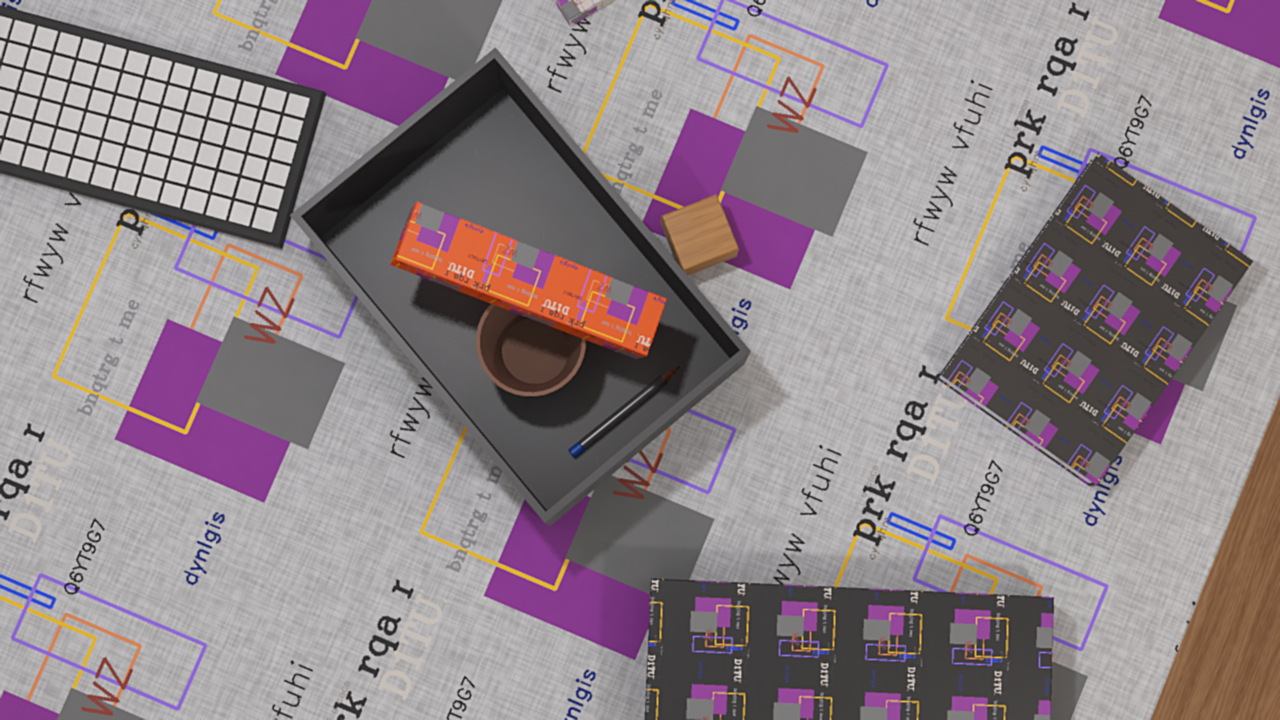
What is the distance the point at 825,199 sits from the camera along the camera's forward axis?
193.7 centimetres

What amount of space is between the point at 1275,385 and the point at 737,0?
529 mm

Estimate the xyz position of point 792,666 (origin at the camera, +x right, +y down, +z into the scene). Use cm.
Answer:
(11.7, 23.4, 184.9)

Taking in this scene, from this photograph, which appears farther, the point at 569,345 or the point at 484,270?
the point at 569,345

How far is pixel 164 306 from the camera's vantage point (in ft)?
6.329

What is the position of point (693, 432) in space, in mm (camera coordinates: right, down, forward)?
(43, 58, 1921)

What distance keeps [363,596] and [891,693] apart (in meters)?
0.421

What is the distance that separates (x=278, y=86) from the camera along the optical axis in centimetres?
193.0

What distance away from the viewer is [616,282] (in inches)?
71.21

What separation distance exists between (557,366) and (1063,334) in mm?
399

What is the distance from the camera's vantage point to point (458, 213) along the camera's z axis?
1.933 m

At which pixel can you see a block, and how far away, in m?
[699,235], 1.887 m

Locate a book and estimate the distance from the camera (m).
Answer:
(1095, 320), 1.896 m

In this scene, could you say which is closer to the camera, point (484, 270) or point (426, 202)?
point (484, 270)

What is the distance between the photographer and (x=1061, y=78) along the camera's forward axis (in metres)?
1.946

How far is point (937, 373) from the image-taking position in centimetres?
192.5

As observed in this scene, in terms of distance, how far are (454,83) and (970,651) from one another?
0.584 meters

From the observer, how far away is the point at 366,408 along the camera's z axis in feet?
6.306
